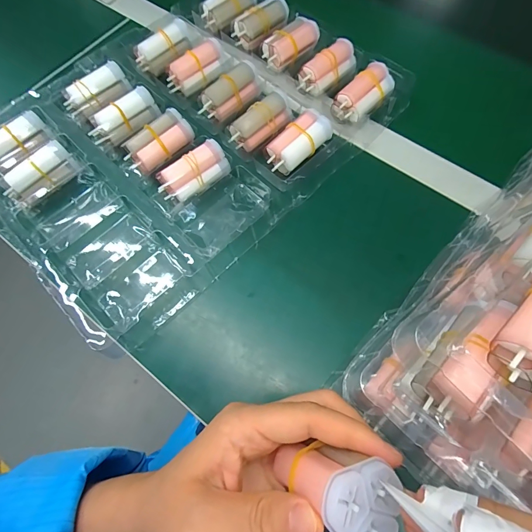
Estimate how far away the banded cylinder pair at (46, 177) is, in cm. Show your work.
Edge pixels: (10, 197), (69, 153)
Actual span ≈ 6.7 cm
Apparent span = √((69 - 10)² + (197 - 153)²) = 74 px
Focal length ≈ 340 px
Distance = focal length × actual span / apparent span = 340 × 6.7 / 74 = 30.8 cm
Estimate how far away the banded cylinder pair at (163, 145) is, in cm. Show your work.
Edge pixels: (134, 163), (187, 122)
Actual span ≈ 6.5 cm
Apparent span = √((187 - 134)² + (163 - 122)²) = 67 px
Distance = focal length × actual span / apparent span = 340 × 6.5 / 67 = 33.0 cm
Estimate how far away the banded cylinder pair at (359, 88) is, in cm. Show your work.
Edge pixels: (337, 118), (388, 69)
Actual span ≈ 7.3 cm
Apparent span = √((388 - 337)² + (118 - 69)²) = 71 px
Distance = focal length × actual span / apparent span = 340 × 7.3 / 71 = 35.0 cm
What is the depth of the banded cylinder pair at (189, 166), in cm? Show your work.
Edge pixels: (159, 192), (222, 150)
Actual span ≈ 7.2 cm
Apparent span = √((222 - 159)² + (192 - 150)²) = 76 px
Distance = focal length × actual span / apparent span = 340 × 7.2 / 76 = 32.2 cm
